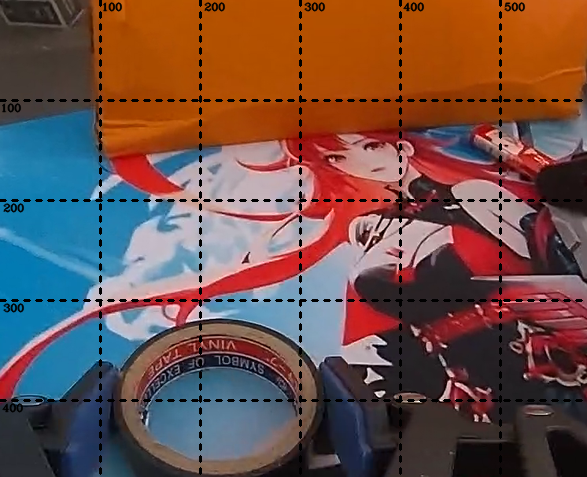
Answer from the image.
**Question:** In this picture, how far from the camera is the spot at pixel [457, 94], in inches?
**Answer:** Around 12.0 in.

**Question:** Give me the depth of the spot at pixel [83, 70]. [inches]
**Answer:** Around 14.8 in.

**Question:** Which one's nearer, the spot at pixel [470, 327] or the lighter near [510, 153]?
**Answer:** The spot at pixel [470, 327].

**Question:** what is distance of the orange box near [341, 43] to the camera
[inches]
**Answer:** Around 10.5 in.

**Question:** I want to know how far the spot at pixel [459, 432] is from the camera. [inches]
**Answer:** Around 3.7 in.

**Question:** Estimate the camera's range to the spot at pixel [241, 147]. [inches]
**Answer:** Around 11.3 in.

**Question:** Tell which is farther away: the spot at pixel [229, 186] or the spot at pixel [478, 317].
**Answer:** The spot at pixel [229, 186].

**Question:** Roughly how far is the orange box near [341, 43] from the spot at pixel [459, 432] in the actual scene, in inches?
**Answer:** Around 8.4 in.

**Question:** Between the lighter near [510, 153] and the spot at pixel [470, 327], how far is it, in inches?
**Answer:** Around 4.9 in.

